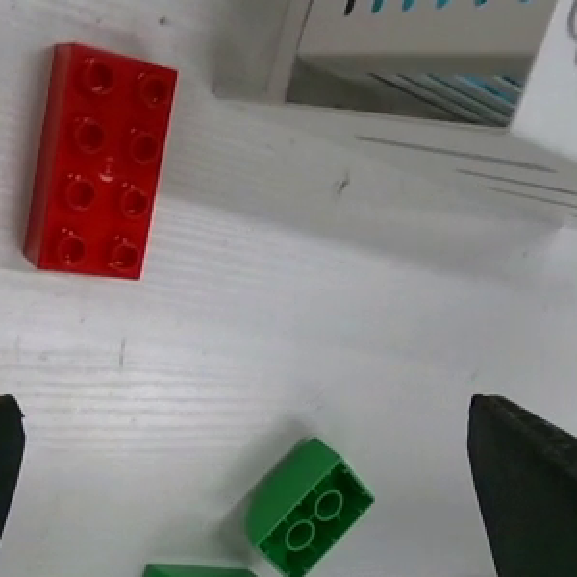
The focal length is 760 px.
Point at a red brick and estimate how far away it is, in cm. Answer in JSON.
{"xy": [104, 158], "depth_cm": 21.4}
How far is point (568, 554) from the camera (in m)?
0.10
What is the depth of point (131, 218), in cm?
22.0
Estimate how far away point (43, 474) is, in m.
0.25
